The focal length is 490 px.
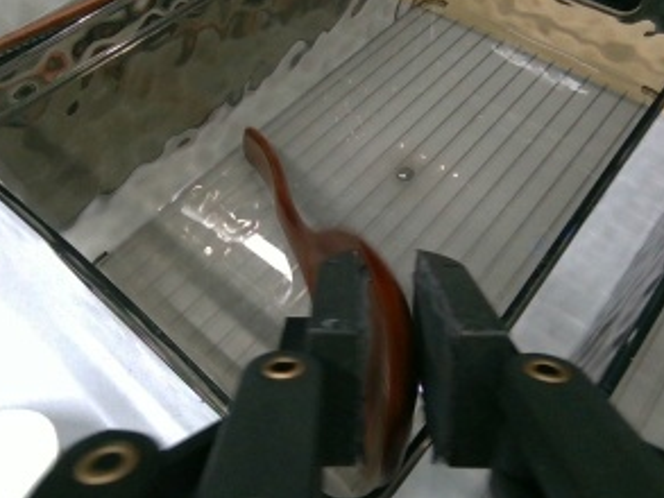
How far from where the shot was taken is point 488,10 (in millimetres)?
276

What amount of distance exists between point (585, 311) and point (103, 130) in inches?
8.02

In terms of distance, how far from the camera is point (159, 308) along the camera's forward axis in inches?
7.82

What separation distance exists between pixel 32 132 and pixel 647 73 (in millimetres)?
277

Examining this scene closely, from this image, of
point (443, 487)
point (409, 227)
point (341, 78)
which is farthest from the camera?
point (341, 78)

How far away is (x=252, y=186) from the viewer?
0.23 m

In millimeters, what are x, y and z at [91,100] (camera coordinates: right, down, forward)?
(-91, -56, 187)

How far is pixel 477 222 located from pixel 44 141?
17.4 cm

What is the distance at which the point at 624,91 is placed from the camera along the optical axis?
0.25 meters

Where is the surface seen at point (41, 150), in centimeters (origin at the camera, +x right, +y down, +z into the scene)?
(-10.9, -3.7, 18.5)

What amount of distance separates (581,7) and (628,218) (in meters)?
0.12

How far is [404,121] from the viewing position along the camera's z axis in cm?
24.7

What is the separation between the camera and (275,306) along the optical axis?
0.20 meters

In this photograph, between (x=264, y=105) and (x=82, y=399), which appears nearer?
(x=82, y=399)

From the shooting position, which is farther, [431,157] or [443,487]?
[431,157]

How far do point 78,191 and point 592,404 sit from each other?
208mm

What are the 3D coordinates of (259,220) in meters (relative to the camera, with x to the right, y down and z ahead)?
(-0.032, -0.013, 0.219)

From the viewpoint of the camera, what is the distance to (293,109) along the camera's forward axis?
0.840 feet

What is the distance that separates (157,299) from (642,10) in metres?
0.26

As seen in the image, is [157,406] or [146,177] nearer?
[157,406]

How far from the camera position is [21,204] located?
0.433ft

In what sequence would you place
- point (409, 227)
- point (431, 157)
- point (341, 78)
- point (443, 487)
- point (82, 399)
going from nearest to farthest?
point (443, 487), point (82, 399), point (409, 227), point (431, 157), point (341, 78)

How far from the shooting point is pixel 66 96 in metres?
0.18
